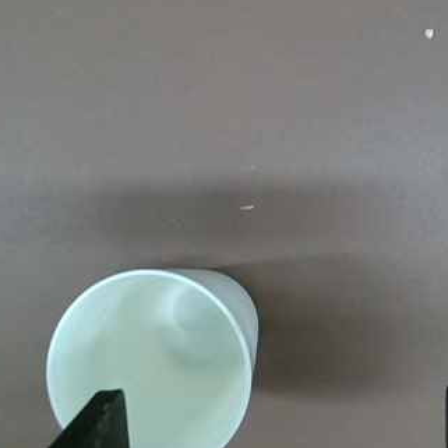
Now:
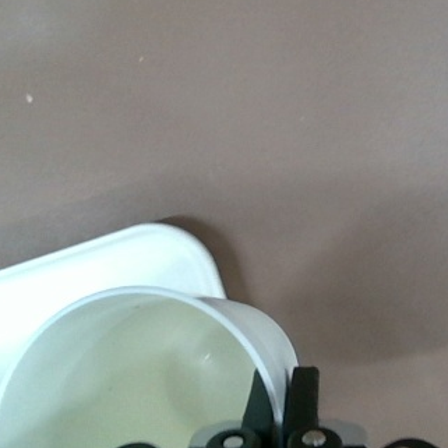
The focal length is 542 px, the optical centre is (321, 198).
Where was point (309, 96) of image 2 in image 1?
out of view
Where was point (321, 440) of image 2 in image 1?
on the gripper
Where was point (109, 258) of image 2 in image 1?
out of view
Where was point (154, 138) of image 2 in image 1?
out of view
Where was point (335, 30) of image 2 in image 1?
out of view
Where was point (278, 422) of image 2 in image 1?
on the gripper
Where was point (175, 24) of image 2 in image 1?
out of view
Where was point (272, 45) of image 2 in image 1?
out of view
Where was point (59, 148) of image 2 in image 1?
out of view
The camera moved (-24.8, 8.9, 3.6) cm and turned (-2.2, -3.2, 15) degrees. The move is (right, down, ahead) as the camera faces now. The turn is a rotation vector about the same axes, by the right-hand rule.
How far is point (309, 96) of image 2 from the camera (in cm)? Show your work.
Match in image 1: out of view, so can't triangulate
Depth ≈ 26.7 cm
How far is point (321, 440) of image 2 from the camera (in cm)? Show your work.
Match in image 1: it moves with the camera, so can't triangulate
Depth ≈ 11.6 cm
